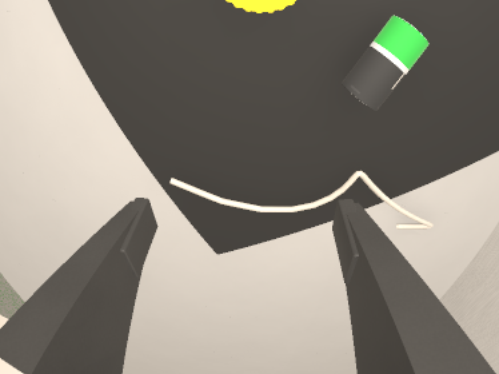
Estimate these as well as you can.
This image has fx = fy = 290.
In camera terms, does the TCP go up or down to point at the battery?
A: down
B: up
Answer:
B
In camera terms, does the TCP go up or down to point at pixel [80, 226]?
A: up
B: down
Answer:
B
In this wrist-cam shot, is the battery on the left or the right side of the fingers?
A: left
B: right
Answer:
B
